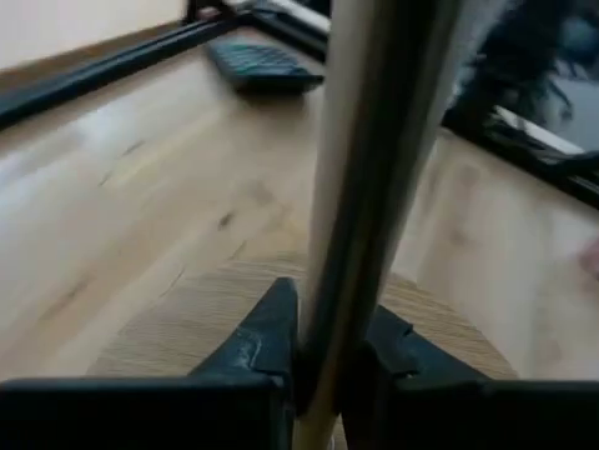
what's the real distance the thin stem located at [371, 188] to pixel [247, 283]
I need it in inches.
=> The segment joining the thin stem located at [371, 188] and pixel [247, 283] has a length of 4.6 inches.
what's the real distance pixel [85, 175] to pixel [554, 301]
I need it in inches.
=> The segment joining pixel [85, 175] and pixel [554, 301] has a length of 18.3 inches.
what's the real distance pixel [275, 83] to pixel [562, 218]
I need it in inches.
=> The segment joining pixel [275, 83] and pixel [562, 218] has a length of 16.0 inches.
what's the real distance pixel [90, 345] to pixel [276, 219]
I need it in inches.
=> The segment joining pixel [90, 345] and pixel [276, 219] has a length of 7.3 inches.
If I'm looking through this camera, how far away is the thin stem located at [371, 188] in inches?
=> The range from the camera to the thin stem located at [371, 188] is 1.9 inches.
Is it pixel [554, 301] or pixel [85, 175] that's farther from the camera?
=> As for pixel [554, 301] and pixel [85, 175], the farther away is pixel [554, 301].
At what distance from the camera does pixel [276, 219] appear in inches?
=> Relative to the camera, pixel [276, 219] sits at a depth of 14.7 inches.
